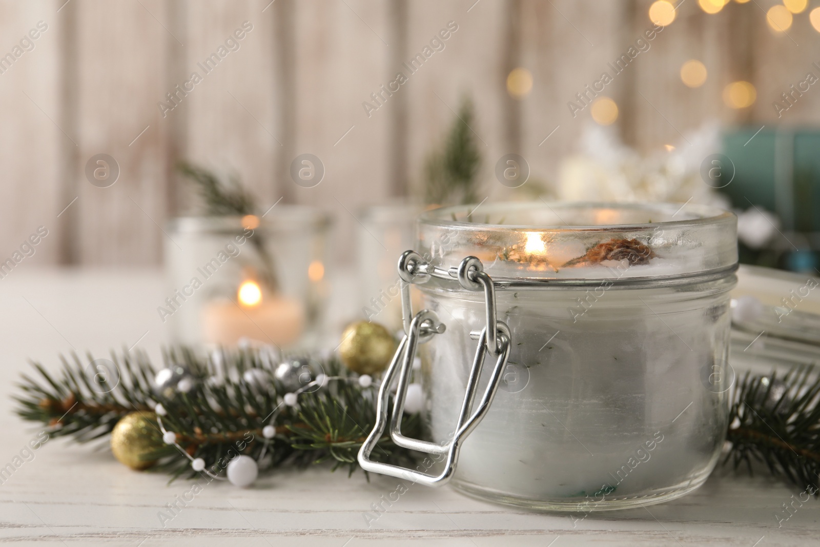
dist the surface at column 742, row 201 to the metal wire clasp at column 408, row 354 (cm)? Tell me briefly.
Approximately 35.8 centimeters.

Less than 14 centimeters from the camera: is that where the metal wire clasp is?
No.

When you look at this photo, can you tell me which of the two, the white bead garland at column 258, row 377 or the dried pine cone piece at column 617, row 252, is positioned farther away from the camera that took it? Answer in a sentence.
That would be the white bead garland.

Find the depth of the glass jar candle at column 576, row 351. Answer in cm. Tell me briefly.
30.8 centimeters from the camera.

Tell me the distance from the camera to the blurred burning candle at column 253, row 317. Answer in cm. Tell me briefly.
50.5 centimeters or so.

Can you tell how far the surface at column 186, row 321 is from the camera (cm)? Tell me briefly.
Depth: 50.5 centimeters.

